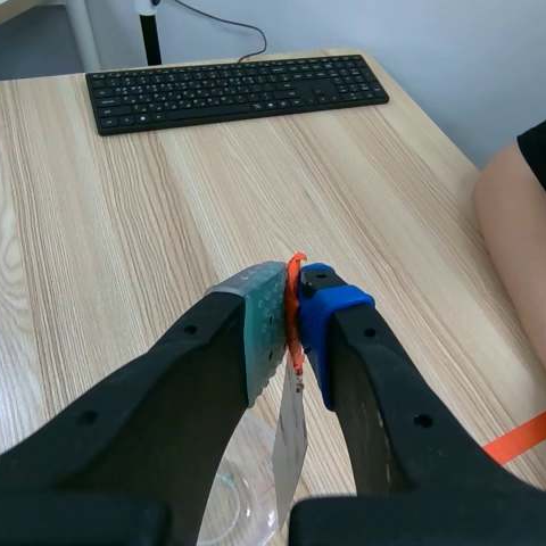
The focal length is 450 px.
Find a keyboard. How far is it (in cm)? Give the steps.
Location: (149, 99)
Endpoints: (92, 104), (378, 82)
Size in pixels = sqrt((378 - 92)^2 + (104 - 82)^2) = 287 px
Physical size ≈ 40.5 cm
Distance from the camera = focal length * physical size / size in pixels = 450 * 40.5 / 287 = 63.5 cm
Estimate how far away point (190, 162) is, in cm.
54.2
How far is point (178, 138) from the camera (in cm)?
56.4
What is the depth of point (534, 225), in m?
0.483
